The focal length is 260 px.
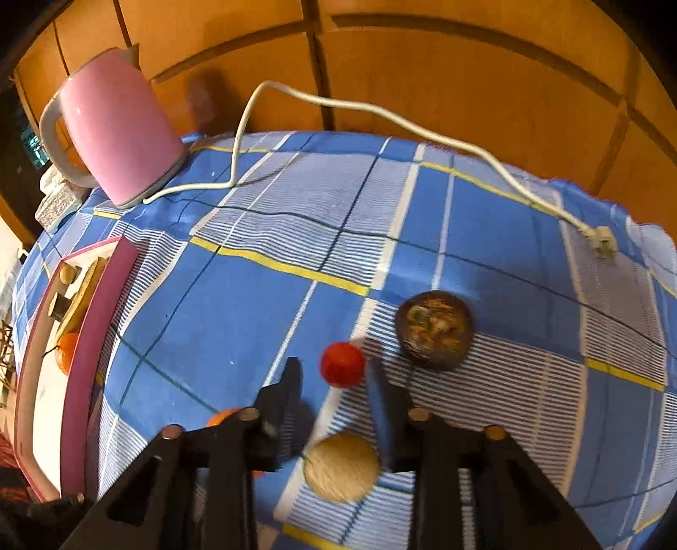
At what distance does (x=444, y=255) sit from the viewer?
6.87 inches

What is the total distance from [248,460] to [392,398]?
54mm

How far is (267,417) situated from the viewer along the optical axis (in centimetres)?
7.6

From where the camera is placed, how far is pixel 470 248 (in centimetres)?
17.6

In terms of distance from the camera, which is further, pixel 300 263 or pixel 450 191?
pixel 450 191

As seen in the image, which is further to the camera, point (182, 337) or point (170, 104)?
point (170, 104)

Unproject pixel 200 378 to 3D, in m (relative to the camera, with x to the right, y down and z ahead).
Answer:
(-0.086, 0.054, 0.146)

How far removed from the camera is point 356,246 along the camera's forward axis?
18.7 centimetres

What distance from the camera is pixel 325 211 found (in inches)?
8.18

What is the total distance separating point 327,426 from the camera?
0.13m

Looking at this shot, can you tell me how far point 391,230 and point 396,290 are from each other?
0.05m

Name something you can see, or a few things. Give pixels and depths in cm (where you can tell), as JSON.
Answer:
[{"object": "pink kettle", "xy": [114, 127]}, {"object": "small red fruit", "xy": [343, 364], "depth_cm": 12.7}]

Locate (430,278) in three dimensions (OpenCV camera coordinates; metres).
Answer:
(0.065, -0.011, 0.167)

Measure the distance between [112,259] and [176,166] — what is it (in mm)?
180

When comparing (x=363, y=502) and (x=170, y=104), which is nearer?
(x=363, y=502)

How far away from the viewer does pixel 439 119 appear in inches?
9.39

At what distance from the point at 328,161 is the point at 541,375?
267mm

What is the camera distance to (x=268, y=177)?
245 mm
